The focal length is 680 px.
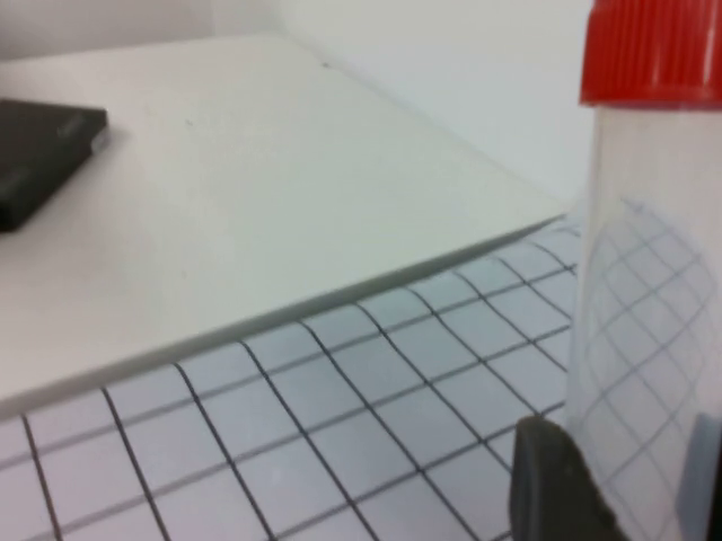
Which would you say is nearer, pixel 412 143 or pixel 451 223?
pixel 451 223

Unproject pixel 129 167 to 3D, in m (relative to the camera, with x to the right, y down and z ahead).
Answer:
(-0.193, -0.097, 0.593)

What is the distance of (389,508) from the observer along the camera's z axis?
0.327 meters

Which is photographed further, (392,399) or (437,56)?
(437,56)

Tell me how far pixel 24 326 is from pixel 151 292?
7.8 cm

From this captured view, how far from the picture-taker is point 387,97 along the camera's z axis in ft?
2.476

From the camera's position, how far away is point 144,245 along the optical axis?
1.634ft

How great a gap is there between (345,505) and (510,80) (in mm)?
416

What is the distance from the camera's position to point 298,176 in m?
0.598

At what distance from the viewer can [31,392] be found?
379 mm

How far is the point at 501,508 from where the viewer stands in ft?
1.086

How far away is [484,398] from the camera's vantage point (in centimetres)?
38.9

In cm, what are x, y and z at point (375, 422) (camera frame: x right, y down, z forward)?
(1.2, 7.8, 36.9)

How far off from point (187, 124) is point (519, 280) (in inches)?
14.47

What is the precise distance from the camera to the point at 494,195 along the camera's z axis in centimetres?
59.0

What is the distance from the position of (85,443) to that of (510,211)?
37.5cm

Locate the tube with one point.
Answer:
(649, 227)

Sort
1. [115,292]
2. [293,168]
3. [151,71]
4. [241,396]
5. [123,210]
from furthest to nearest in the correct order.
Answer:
[151,71] → [293,168] → [123,210] → [115,292] → [241,396]
